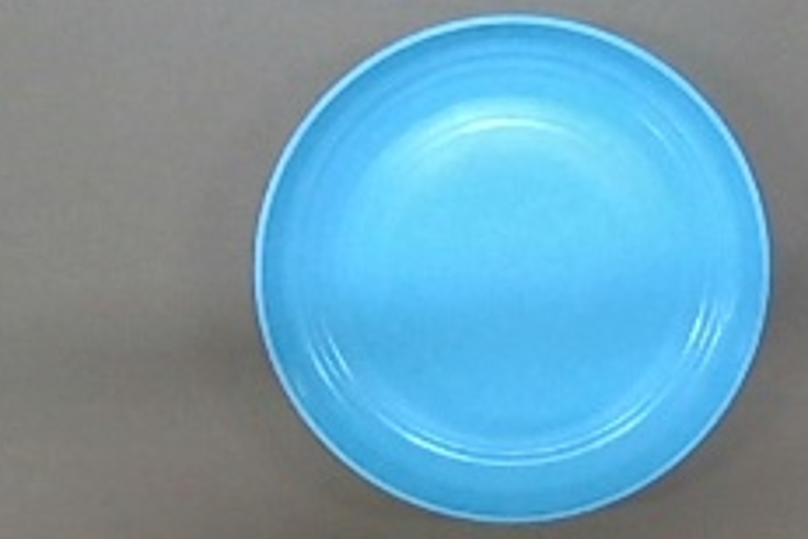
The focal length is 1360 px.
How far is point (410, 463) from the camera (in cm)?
54.8
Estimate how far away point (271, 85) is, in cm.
52.5
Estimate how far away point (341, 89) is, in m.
0.50
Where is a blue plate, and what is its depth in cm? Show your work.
Position in the image: (508, 229)
Edge pixels: (257, 267), (767, 267)
Size in the image = 767 - 257 = 510 px
True size ~ 19.6 cm
Distance from the camera = focal length * true size / size in the image = 1360 * 19.6 / 510 = 52.3 cm
